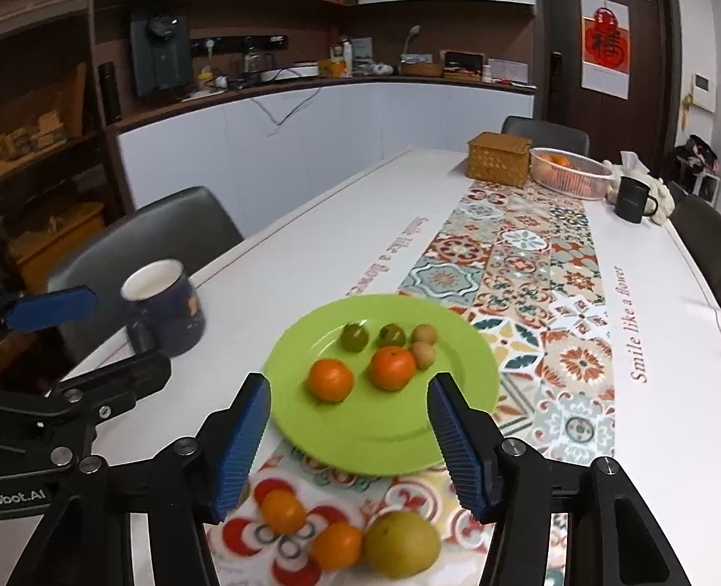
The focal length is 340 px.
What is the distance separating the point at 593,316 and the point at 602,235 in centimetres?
30.4

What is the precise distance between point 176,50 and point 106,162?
2.023ft

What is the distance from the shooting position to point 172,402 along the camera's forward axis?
11.75 inches

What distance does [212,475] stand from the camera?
69 millimetres

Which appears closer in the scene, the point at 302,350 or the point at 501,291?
the point at 302,350

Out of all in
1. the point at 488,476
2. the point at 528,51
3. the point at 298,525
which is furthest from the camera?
the point at 528,51

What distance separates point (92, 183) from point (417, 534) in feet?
5.255

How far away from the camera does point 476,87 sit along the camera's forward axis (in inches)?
60.33

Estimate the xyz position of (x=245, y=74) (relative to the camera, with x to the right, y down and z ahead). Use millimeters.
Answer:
(-529, -1022, 1311)

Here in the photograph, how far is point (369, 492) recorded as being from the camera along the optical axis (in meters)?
0.231

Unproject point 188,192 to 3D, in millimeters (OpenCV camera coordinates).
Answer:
(-306, -180, 542)

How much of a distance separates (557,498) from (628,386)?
1.086 feet

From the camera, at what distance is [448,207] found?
0.666m

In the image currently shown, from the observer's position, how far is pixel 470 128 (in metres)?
1.677

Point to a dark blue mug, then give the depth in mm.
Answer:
(164, 305), 315 mm

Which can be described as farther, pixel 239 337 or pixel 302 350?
pixel 239 337

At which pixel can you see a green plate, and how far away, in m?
(378, 437), 0.264 m

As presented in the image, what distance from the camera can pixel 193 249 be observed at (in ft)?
1.744

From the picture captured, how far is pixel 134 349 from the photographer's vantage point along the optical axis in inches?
11.69

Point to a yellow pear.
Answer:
(402,543)
